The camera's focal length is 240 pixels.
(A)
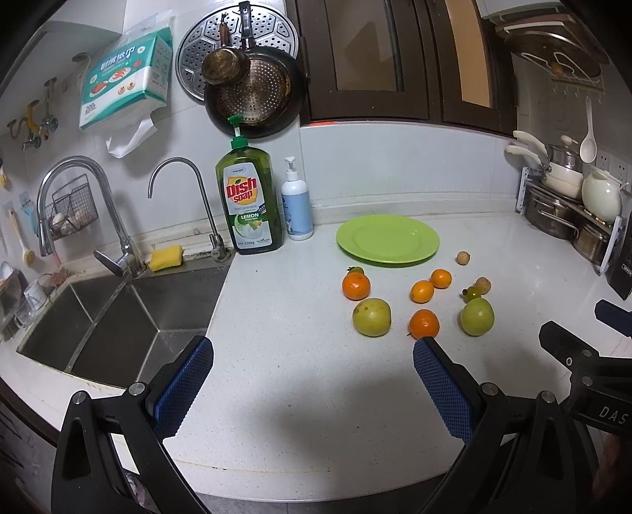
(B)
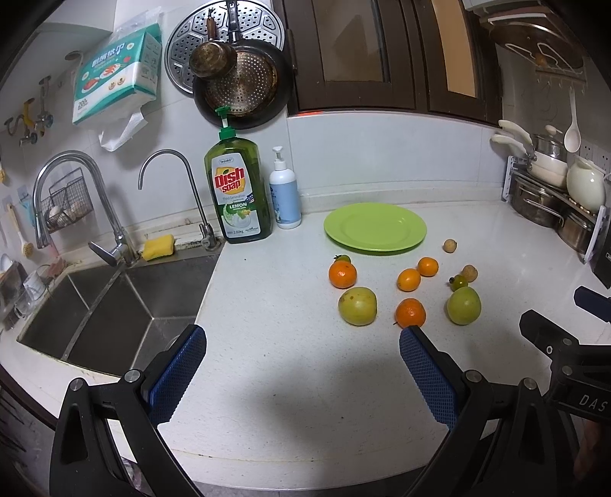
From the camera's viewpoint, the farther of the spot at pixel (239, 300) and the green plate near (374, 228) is the green plate near (374, 228).
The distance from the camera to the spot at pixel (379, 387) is 0.216 m.
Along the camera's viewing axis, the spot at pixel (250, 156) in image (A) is 0.415 m out.
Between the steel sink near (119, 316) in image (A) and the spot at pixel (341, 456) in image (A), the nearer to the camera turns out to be the spot at pixel (341, 456) in image (A).
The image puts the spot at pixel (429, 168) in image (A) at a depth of 0.559 m.
